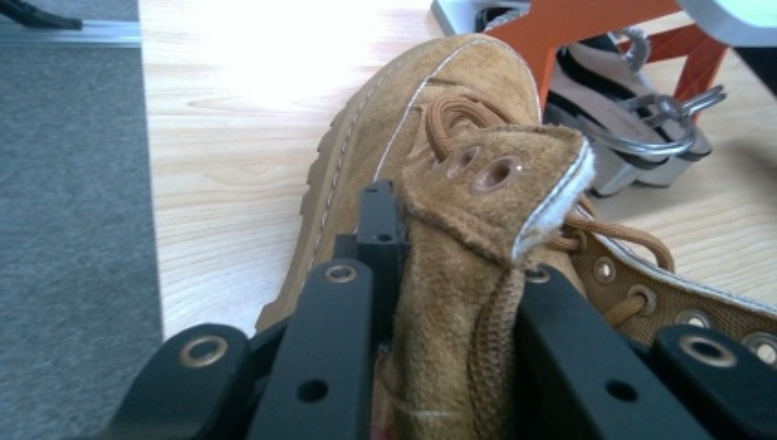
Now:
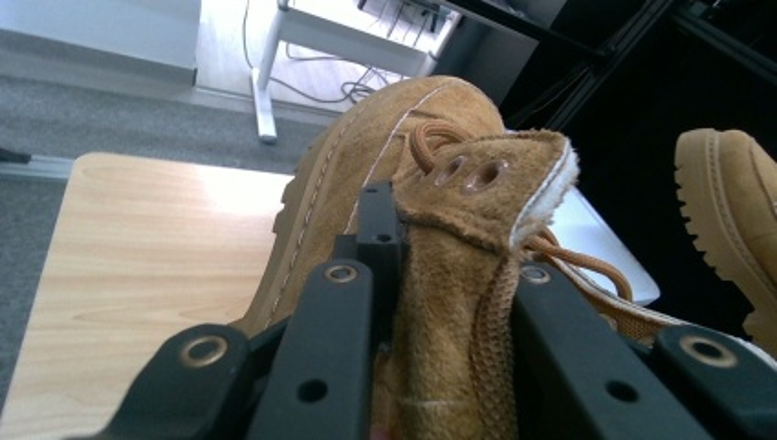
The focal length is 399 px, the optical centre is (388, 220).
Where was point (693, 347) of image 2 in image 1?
on the gripper
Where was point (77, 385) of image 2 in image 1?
[212, 167]
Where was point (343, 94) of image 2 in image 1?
out of view
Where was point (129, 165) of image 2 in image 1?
out of view
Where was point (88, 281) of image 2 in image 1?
[191, 69]
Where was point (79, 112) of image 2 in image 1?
out of view
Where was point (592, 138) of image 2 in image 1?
out of view
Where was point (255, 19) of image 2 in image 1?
out of view
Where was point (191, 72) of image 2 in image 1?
out of view
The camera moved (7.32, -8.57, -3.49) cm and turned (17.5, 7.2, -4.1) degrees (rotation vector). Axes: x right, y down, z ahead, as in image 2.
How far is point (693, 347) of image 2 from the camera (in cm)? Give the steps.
In image 1: it moves with the camera, so can't triangulate
Depth by eye ≈ 6.0 cm
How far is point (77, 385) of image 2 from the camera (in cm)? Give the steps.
In image 1: (212, 167)
Lens distortion: small
Without the rotation = (212, 167) rotated by (-17.5, -7.2, 4.1) degrees = (148, 275)
Disparity in y = 275 - 385 = -110 px
Pixels from centre = 275 - 220 = 55 px
Depth = (focal length * move down - pixels from centre * move ahead) / disparity = (399 * (-8.57) - 55 * (-3.49)) / (-110) = (-3419.43 - (-191.95)) / (-110) = -3227.48 / (-110) = 29.3 cm
